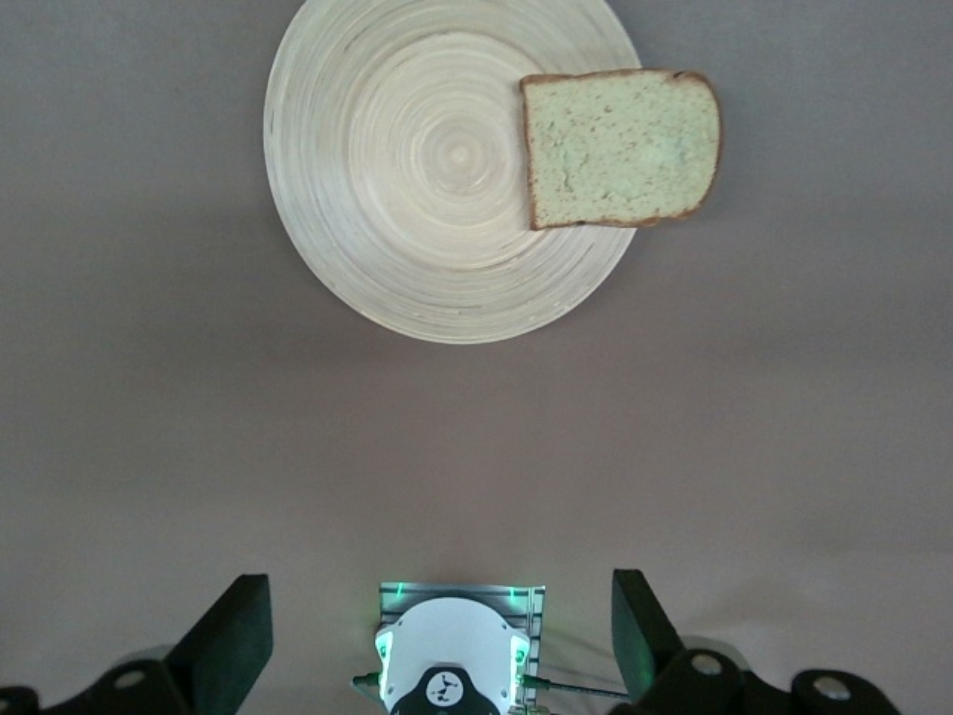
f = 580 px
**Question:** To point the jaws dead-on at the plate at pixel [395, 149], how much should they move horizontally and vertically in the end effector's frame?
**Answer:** 0.060 m left, 0.208 m up

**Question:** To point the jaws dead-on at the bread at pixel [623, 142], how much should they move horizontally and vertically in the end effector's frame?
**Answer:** 0.115 m right, 0.202 m up

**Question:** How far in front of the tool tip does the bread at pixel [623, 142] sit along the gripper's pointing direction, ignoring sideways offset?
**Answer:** 0.280 m

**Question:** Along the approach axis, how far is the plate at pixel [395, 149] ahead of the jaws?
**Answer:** 0.322 m

